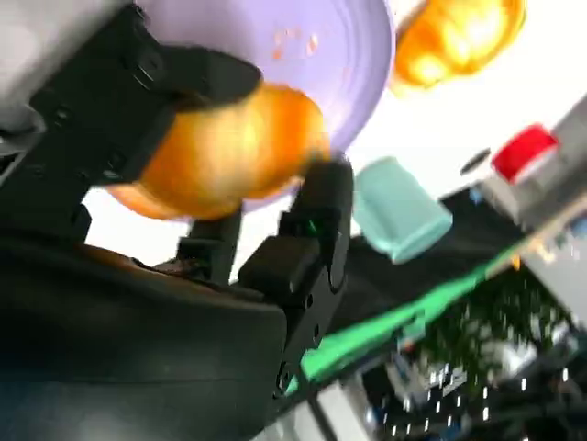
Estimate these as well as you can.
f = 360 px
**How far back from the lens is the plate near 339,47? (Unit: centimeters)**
23.2 cm

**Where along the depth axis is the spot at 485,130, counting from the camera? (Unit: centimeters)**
49.1 cm

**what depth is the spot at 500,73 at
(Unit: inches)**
15.3 in

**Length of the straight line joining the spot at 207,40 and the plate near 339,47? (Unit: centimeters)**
8.8 cm

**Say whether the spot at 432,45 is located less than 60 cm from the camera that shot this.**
Yes

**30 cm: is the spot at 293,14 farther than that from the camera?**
No

